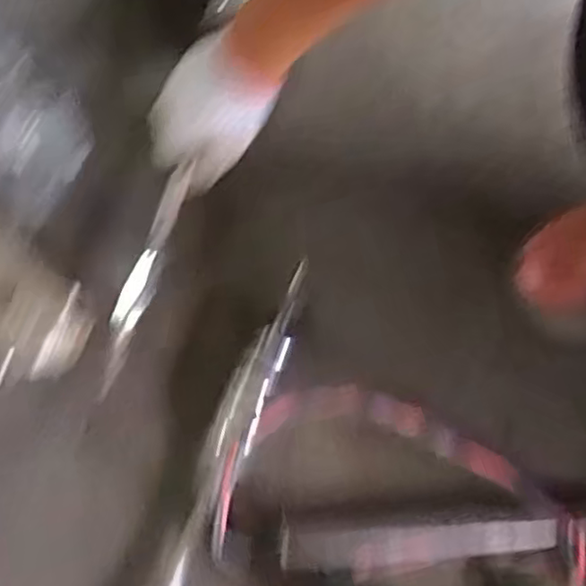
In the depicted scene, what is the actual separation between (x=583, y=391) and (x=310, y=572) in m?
0.270

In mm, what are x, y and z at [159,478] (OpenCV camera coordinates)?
(-120, 164, 589)

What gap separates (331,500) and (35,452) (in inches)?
10.18

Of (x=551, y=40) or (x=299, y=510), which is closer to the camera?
(x=299, y=510)

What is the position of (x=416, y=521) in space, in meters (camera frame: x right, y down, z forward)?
(0.094, 0.179, 0.544)

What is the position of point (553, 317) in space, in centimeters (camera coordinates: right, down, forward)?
(21.7, 2.0, 59.5)

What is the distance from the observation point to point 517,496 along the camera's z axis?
1.796ft

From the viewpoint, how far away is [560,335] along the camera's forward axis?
593mm

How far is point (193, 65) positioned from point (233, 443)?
0.318m

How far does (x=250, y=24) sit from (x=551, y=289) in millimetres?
333

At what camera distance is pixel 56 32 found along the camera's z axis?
26.52 inches

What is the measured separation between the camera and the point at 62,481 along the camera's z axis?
573mm

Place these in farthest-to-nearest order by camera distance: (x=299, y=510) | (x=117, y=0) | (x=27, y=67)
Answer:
(x=117, y=0)
(x=299, y=510)
(x=27, y=67)

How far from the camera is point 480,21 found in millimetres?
716

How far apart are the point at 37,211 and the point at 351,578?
0.393 metres

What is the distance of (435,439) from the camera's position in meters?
0.550

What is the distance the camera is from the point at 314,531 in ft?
1.738

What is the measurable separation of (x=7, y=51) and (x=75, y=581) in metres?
0.429

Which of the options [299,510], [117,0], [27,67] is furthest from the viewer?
[117,0]

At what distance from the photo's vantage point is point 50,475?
57.2 cm

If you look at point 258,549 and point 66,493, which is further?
point 66,493

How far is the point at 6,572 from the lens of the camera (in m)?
0.534
